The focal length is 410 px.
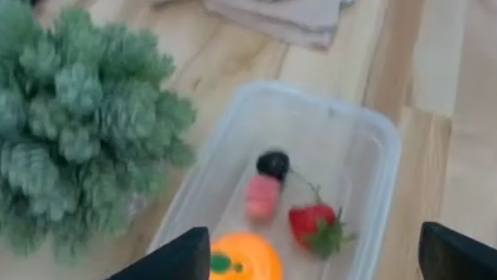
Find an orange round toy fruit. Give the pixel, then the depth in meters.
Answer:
(242, 278), 0.227 meters

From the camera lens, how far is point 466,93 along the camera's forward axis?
36.0cm

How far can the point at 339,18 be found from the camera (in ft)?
1.351

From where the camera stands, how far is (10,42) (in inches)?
7.83

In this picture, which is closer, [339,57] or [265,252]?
[265,252]

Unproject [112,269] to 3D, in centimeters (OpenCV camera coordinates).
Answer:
(-9.2, 8.8, 27.7)

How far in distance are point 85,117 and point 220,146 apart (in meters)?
0.097

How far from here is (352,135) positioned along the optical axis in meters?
0.336

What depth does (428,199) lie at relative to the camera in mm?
304

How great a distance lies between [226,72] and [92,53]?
174 mm

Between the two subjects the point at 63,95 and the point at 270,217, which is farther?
the point at 270,217

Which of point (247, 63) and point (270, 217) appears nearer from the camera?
point (270, 217)

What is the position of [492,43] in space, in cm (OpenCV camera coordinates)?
(24.1, -9.5, 39.4)

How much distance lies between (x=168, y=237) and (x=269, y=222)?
8.1 centimetres

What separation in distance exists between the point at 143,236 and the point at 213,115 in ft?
0.377

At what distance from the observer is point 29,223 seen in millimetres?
207

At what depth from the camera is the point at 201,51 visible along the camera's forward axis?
1.269 feet

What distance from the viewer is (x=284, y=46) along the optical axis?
15.37 inches
